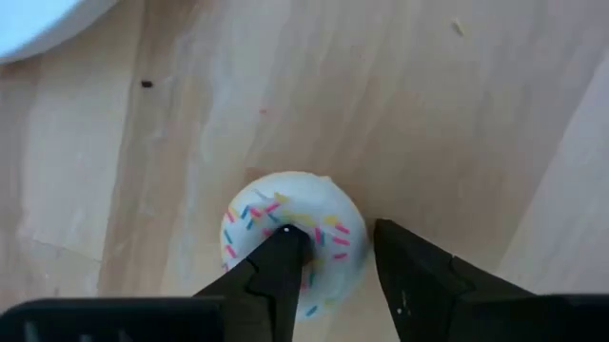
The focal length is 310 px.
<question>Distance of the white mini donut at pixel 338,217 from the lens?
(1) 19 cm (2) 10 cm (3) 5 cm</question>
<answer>(2)</answer>
